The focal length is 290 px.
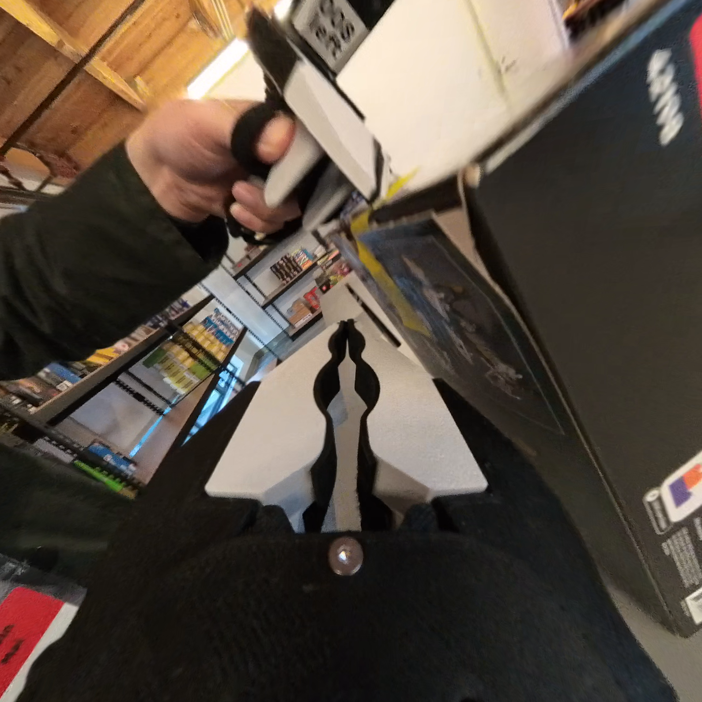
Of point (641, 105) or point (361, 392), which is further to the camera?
point (361, 392)

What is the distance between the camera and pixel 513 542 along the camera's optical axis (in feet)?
0.18

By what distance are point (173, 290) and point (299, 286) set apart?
445.9 centimetres

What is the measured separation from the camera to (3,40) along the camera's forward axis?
90.03 inches

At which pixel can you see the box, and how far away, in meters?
[592, 265], 0.069 meters

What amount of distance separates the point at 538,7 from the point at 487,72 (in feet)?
2.60

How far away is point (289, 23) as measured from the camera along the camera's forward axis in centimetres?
18.4

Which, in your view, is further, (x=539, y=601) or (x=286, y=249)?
(x=286, y=249)

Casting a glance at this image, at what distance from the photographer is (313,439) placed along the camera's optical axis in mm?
76

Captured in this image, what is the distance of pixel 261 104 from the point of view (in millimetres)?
148

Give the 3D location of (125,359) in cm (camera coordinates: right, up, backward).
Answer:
(-131.8, -5.2, -172.2)

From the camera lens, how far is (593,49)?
60mm

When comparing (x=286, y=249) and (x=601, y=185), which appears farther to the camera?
(x=286, y=249)

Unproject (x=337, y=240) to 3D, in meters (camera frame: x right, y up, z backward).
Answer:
(-0.008, 0.064, -0.170)

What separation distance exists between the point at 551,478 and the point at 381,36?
5245 millimetres

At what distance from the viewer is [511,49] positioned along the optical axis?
3.75 m

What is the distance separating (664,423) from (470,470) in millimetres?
78

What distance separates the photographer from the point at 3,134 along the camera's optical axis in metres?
2.85
